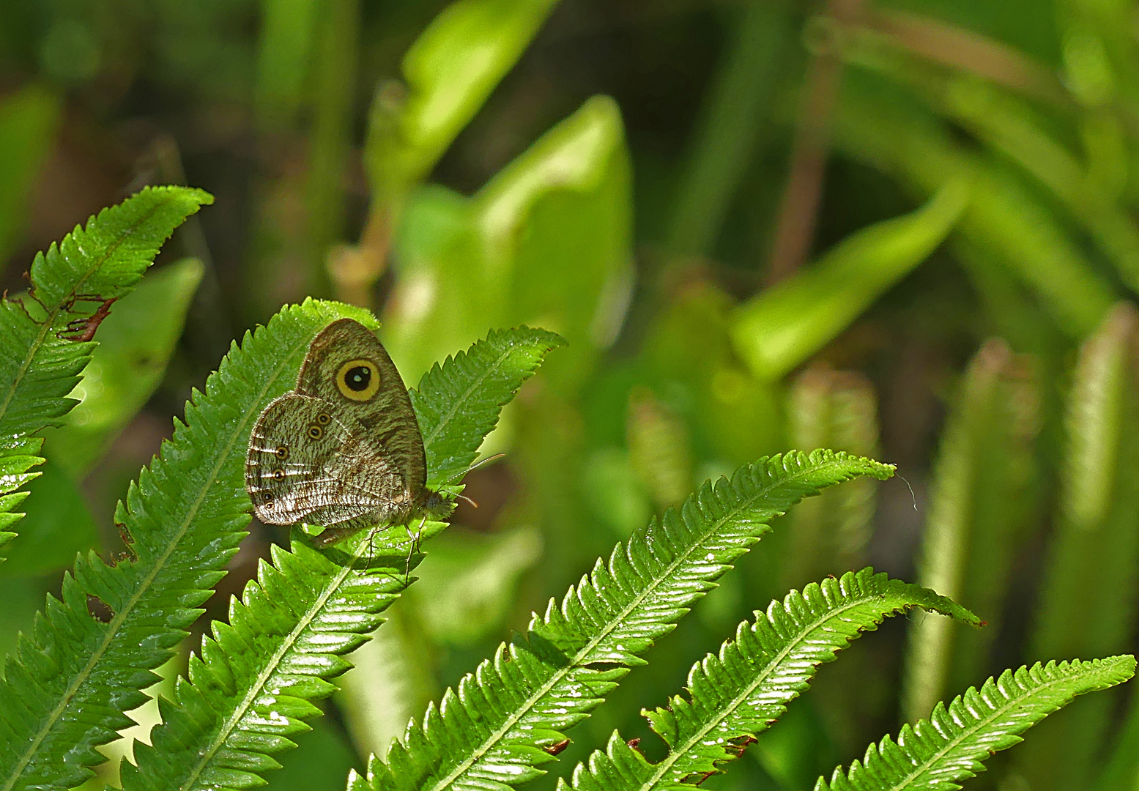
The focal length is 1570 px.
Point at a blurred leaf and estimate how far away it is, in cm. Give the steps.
Pixel: (974, 521)
Edges: (915, 719), (1008, 351)
Size in pixels = sqrt((1008 - 915)^2 + (719 - 351)^2) = 380 px
Physical size ≈ 5.6 cm
Depth = focal length * physical size / size in pixels = 1570 * 5.6 / 380 = 23.1 cm
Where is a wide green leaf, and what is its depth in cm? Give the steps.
Pixel: (841, 285)
Edges: (743, 357), (968, 191)
Size in pixels = sqrt((968 - 743)^2 + (357 - 191)^2) = 280 px
Physical size ≈ 4.8 cm
Depth = focal length * physical size / size in pixels = 1570 * 4.8 / 280 = 26.9 cm
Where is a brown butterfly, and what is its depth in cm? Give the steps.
Pixel: (340, 442)
Edges: (322, 544), (359, 324)
Size in pixels = sqrt((359 - 322)^2 + (544 - 324)^2) = 223 px
Physical size ≈ 2.4 cm
Depth = focal length * physical size / size in pixels = 1570 * 2.4 / 223 = 16.9 cm
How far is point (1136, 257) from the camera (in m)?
0.320
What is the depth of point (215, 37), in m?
0.371
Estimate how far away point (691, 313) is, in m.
0.286
